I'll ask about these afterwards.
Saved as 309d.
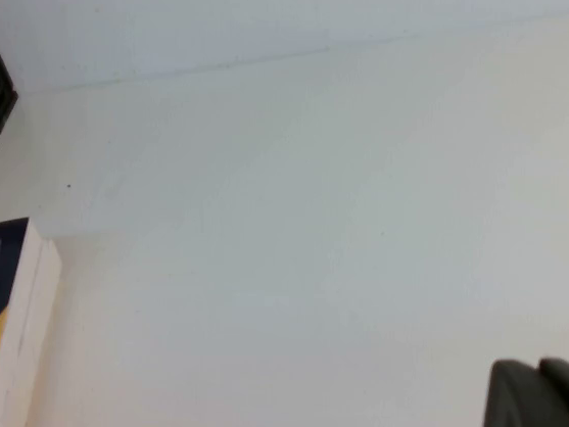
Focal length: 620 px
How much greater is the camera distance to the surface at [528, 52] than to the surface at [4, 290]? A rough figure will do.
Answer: 214 millimeters
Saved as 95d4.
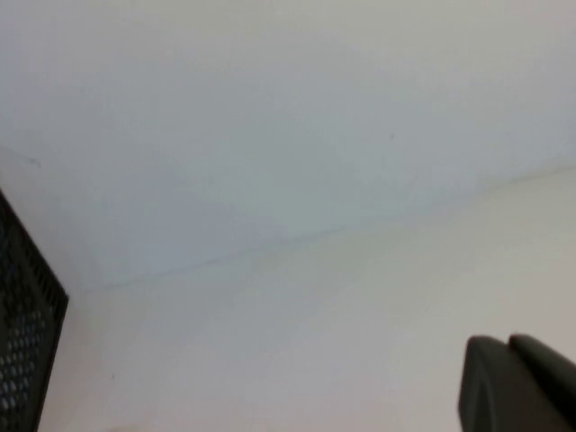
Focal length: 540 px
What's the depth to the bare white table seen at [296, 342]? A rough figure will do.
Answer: 572 millimeters
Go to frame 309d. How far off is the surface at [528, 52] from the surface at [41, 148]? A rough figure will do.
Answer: 411 millimeters
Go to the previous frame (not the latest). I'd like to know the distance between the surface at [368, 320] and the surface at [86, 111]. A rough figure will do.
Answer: 342 millimeters
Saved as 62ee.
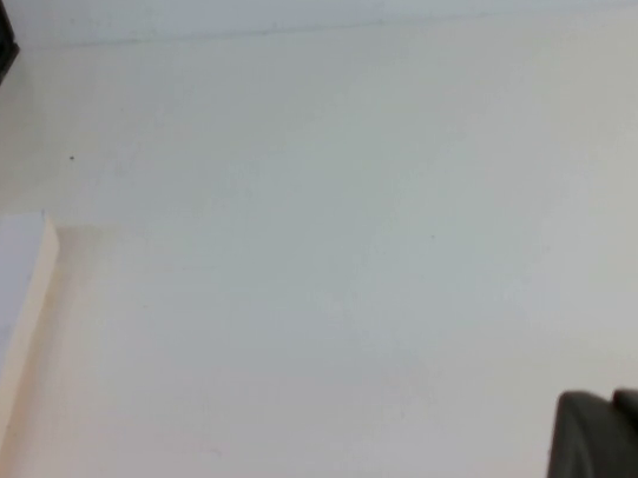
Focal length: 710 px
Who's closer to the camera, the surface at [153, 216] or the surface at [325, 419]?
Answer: the surface at [325, 419]
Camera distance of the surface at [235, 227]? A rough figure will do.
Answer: 396 millimeters
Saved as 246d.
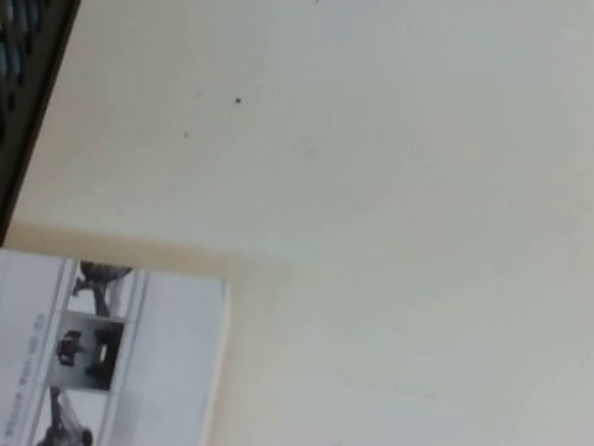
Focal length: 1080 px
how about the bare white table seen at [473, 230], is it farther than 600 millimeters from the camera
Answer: no
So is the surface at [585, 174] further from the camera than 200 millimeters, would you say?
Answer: yes
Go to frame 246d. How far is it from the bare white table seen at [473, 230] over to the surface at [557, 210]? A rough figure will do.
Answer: 35 millimeters
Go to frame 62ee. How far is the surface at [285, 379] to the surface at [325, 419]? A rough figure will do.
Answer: 28 millimeters
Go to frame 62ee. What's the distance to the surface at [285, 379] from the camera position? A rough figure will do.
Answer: 314 millimeters
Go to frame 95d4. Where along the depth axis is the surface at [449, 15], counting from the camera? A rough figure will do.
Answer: 576 millimeters
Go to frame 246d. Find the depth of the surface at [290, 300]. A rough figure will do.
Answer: 405 millimeters
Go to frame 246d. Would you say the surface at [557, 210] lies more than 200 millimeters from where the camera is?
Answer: yes
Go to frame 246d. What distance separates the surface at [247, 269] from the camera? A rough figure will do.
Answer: 411 millimeters
